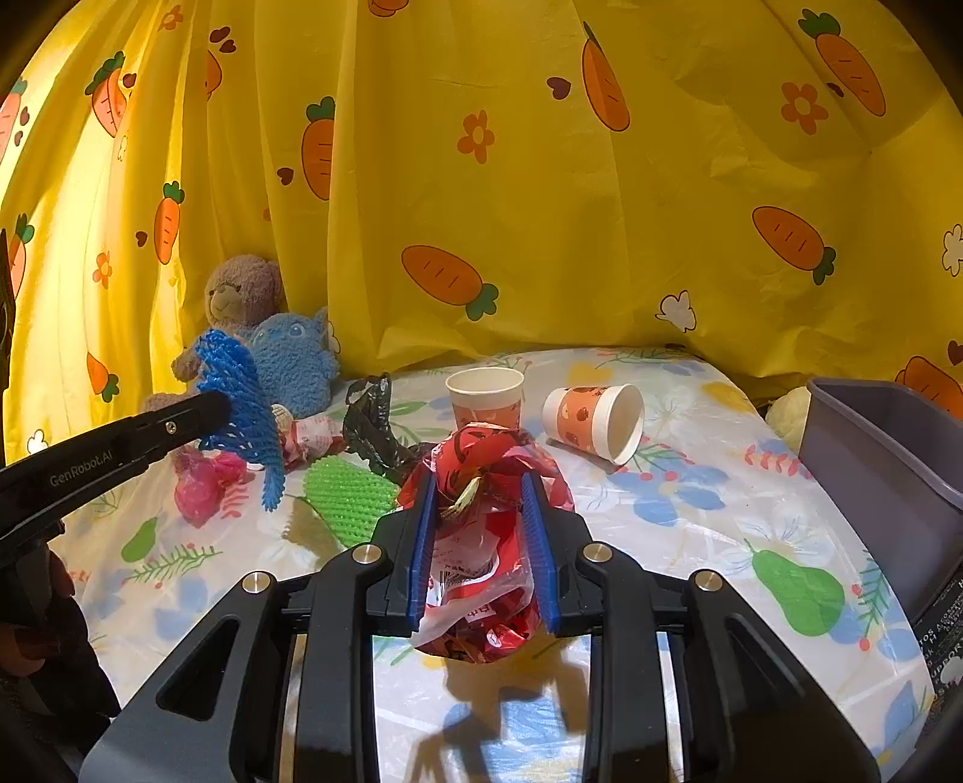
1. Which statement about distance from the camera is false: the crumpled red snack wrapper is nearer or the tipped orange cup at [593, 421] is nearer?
the tipped orange cup is nearer
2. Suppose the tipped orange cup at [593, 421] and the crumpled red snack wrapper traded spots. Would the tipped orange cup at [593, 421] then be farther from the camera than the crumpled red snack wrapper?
no
